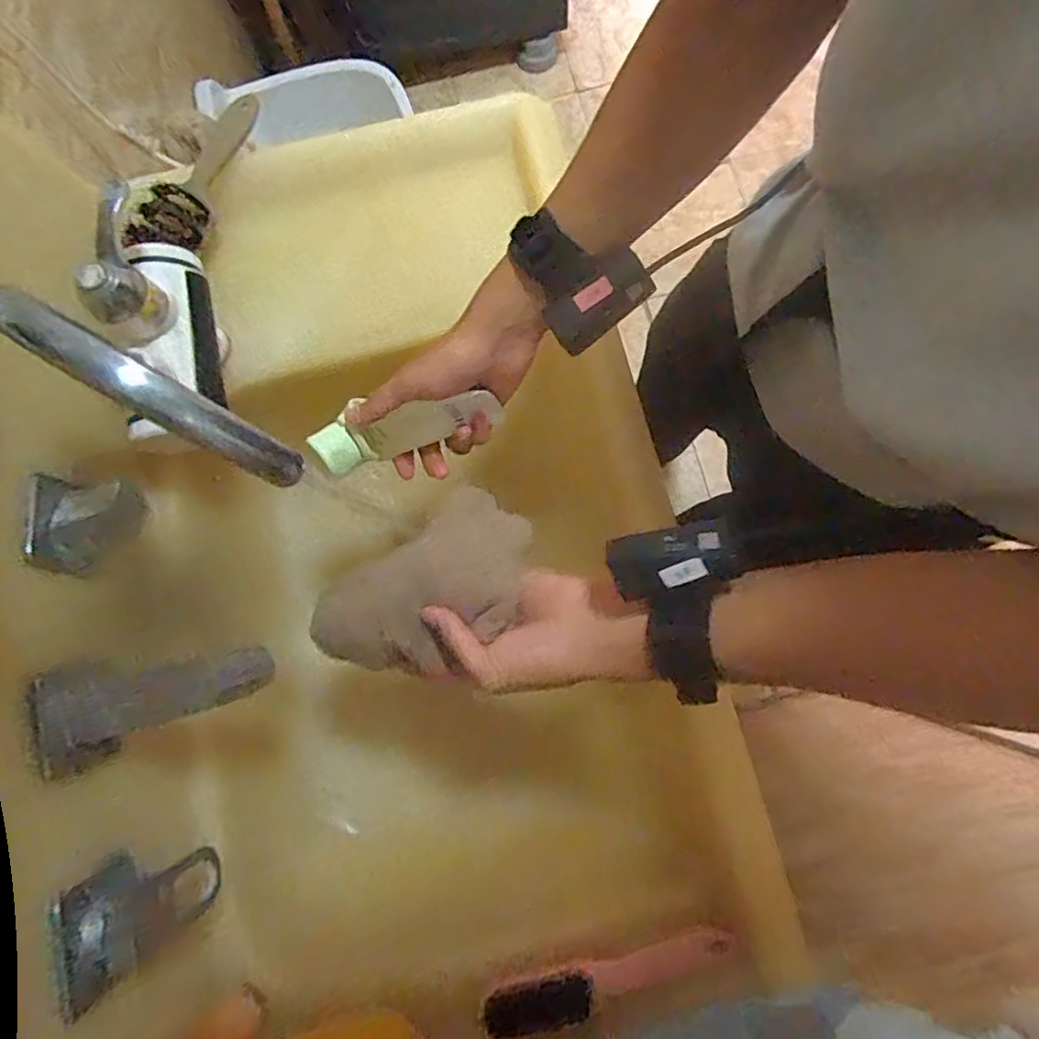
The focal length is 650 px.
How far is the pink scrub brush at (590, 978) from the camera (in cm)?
46.5
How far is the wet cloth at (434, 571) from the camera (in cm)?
46.1
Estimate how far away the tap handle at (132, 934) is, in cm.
41.0
